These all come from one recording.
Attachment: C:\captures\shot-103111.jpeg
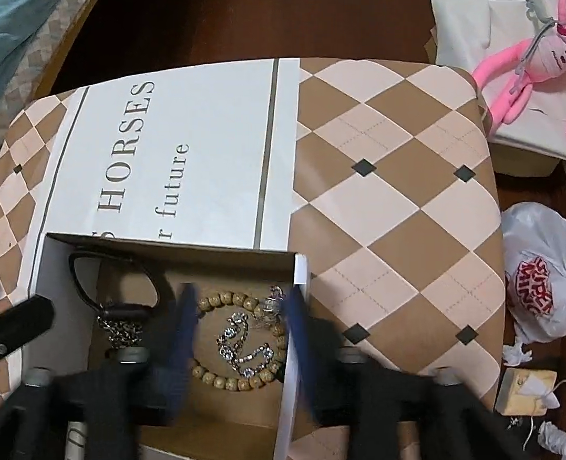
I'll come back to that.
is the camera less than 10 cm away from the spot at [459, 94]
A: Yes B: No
B
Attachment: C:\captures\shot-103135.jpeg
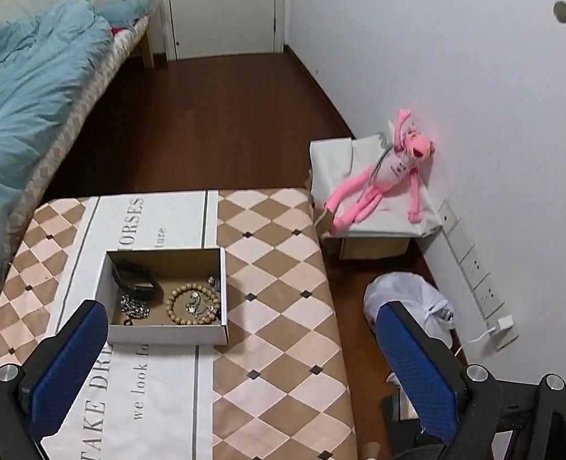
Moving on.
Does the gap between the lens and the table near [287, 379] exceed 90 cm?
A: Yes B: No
B
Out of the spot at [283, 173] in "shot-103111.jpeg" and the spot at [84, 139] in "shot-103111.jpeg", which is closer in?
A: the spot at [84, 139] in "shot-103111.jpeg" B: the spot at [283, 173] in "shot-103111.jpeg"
B
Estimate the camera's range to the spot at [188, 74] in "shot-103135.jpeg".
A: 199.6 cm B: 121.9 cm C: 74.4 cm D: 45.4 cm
A
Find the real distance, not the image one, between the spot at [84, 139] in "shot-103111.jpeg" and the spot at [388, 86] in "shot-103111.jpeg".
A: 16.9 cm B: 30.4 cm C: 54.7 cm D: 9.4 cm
B
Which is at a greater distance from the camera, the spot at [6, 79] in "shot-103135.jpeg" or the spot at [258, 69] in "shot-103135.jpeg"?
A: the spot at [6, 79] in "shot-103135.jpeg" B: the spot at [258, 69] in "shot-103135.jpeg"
B
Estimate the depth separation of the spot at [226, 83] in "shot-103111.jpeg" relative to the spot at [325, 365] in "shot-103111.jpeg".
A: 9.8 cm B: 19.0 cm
B
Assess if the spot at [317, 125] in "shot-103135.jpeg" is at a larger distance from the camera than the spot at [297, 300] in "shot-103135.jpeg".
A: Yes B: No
A
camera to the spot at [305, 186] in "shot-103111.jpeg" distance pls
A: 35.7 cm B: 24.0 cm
B
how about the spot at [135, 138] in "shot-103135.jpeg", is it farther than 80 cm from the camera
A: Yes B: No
A
